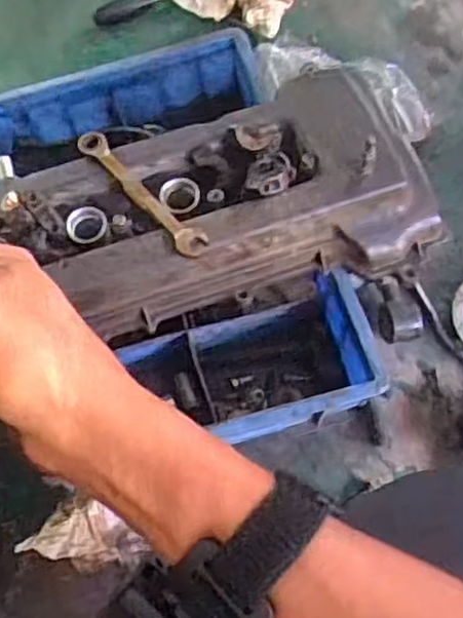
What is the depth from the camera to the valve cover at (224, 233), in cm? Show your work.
Edges: (10, 242), (402, 134)
Real size parallel to the image plane: about 38.0 cm
Size in pixels = sqrt((402 - 10)^2 + (242 - 134)^2) = 407 px
Focal length: about 750 px
Depth = focal length * real size / size in pixels = 750 * 38.0 / 407 = 70.0 cm
